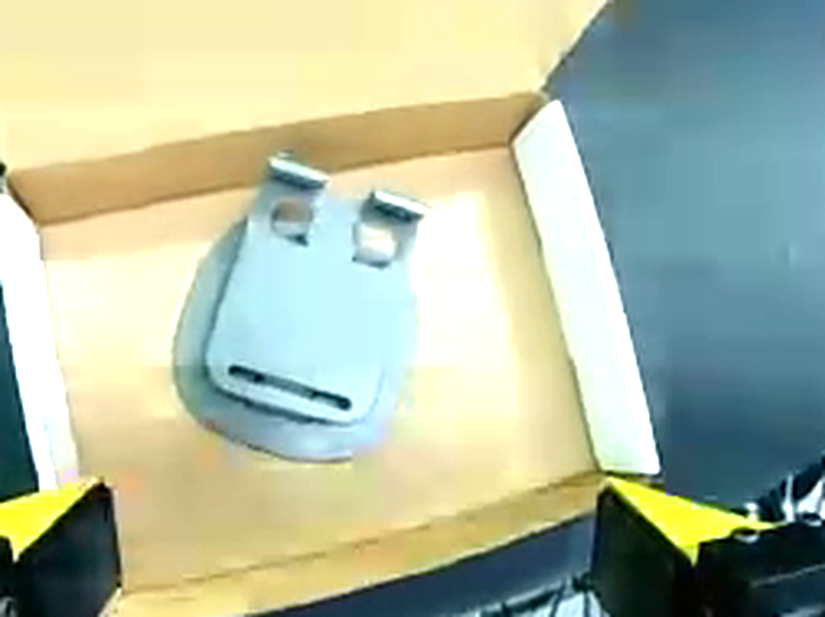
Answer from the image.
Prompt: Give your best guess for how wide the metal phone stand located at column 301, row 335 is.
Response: 0.083 m

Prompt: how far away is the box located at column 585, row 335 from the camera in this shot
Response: 0.242 m

